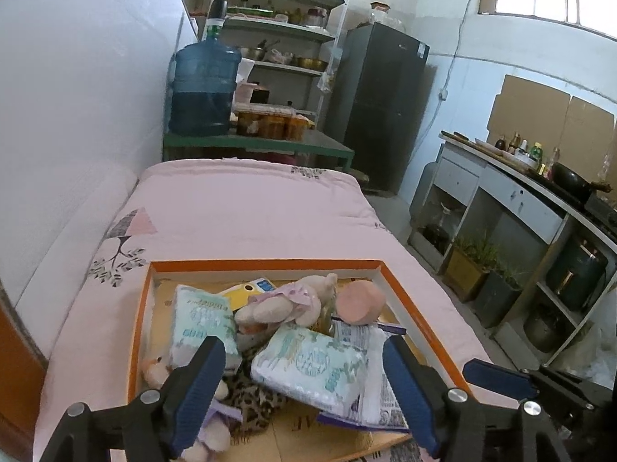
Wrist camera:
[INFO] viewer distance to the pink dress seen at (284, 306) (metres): 0.211
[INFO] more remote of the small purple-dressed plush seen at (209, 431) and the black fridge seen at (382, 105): black fridge
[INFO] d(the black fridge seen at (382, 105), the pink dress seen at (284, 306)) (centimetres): 223.5
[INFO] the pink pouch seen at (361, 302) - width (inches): 1.8
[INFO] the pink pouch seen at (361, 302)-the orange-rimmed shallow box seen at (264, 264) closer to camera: pink pouch
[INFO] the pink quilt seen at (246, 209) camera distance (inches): 19.1
